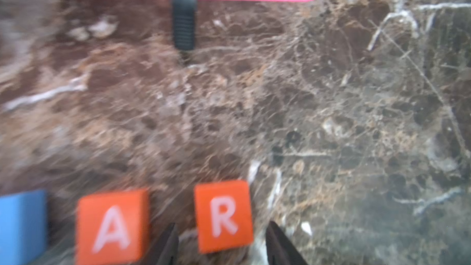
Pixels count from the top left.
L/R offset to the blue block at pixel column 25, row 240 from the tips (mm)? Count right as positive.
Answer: -92
